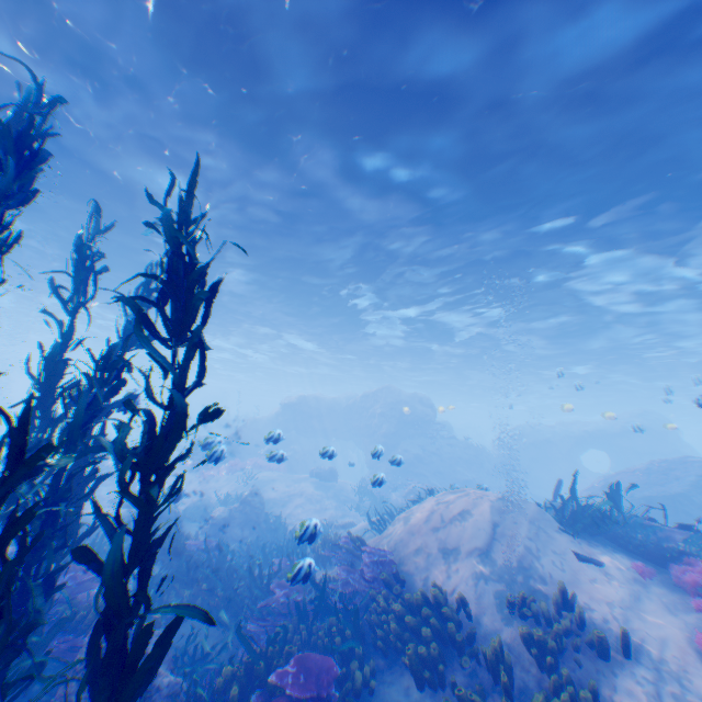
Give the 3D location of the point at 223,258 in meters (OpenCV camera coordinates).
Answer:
(-6.27, -4.55, 17.22)

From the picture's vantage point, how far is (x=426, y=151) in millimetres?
9891

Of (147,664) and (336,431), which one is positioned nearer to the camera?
(147,664)

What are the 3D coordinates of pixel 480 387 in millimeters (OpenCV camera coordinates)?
(15669, 4430, 42312)

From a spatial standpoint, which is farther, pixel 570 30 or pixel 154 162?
pixel 154 162

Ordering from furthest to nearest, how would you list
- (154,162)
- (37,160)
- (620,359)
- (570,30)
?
1. (620,359)
2. (154,162)
3. (570,30)
4. (37,160)

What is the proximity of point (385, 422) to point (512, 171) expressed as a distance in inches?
881

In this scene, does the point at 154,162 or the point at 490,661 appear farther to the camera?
the point at 154,162

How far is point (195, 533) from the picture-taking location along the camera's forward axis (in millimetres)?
14891

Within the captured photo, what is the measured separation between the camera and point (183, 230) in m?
4.23

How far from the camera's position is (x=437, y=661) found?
627cm

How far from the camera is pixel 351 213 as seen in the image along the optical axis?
12.9 metres

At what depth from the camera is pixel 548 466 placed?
1208 inches

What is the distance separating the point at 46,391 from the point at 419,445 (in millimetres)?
25758

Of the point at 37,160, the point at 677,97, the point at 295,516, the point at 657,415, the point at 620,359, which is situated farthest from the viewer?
the point at 657,415

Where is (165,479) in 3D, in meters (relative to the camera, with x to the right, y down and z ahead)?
(-1.84, 1.28, 3.47)

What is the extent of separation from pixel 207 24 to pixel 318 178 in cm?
460

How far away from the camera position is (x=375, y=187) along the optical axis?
1143 centimetres

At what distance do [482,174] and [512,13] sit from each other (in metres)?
4.10

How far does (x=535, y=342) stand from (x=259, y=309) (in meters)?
19.3

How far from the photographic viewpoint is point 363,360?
34844 millimetres

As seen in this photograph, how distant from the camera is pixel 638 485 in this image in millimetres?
17625

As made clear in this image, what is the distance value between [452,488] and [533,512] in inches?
98.3
